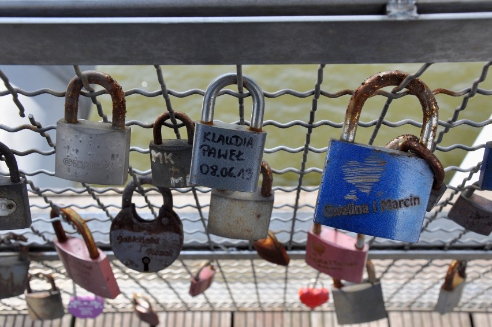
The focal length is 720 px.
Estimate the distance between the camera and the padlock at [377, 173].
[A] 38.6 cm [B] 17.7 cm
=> A
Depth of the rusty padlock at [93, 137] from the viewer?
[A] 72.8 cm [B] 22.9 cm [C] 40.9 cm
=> C
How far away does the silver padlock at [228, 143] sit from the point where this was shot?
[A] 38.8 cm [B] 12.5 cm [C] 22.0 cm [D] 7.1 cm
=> A
